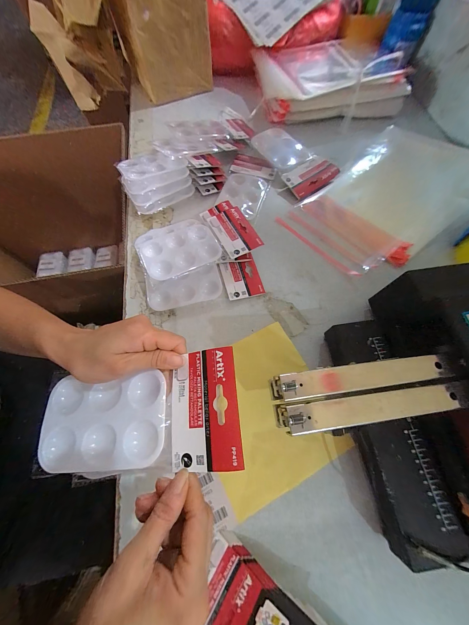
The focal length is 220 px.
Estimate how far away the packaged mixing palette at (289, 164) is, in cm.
48.9
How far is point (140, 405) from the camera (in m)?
0.197
